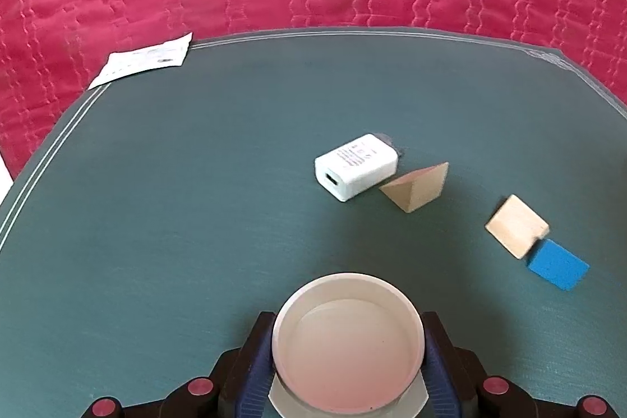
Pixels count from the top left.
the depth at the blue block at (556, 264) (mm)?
168 millimeters

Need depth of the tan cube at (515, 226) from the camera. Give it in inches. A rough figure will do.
7 inches

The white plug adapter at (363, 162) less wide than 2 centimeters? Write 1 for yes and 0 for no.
0

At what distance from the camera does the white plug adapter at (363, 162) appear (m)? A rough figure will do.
0.20 meters

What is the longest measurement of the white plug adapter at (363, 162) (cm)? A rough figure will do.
5 centimeters

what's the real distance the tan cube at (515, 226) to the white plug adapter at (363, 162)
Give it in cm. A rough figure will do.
10 centimeters

